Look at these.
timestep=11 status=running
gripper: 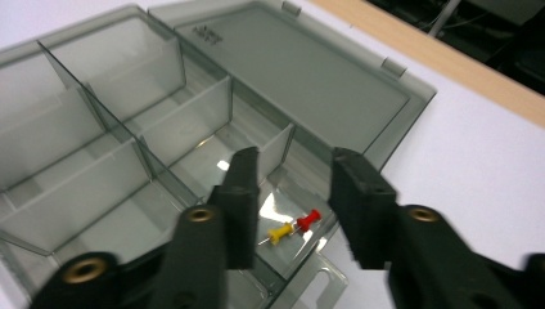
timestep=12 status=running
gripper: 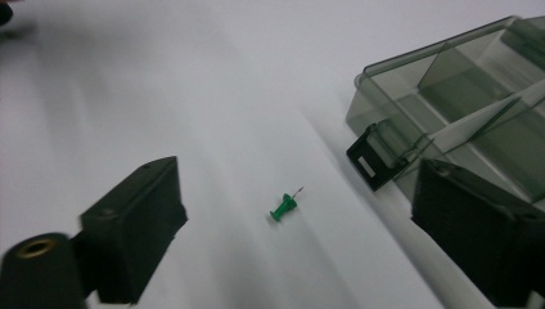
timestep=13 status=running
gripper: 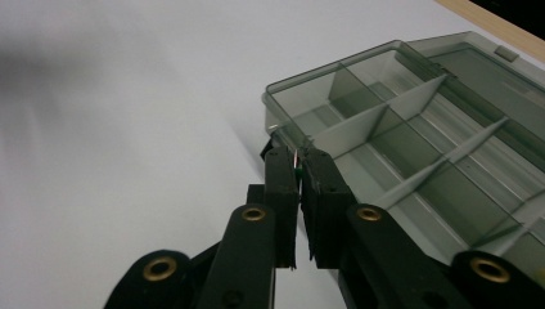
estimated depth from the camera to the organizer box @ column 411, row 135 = 17.2 centimeters
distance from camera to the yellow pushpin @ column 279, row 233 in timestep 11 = 15.3 centimeters
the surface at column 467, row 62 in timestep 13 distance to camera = 27.2 centimeters
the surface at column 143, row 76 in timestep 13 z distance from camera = 24.2 centimeters
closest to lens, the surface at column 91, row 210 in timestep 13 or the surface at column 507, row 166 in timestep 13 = The surface at column 91, row 210 in timestep 13
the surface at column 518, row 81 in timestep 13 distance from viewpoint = 26.4 centimeters
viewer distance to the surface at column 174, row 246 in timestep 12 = 13.4 centimeters
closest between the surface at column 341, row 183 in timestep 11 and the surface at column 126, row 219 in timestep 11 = The surface at column 341, row 183 in timestep 11
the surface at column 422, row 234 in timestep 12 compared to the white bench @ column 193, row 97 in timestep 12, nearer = The surface at column 422, row 234 in timestep 12
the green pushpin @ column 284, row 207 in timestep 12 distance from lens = 14.2 centimeters
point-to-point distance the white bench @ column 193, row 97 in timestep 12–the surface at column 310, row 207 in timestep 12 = 10.6 centimeters
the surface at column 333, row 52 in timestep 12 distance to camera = 21.8 centimeters
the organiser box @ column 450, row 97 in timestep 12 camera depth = 17.4 centimeters
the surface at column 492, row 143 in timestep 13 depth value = 19.9 centimeters
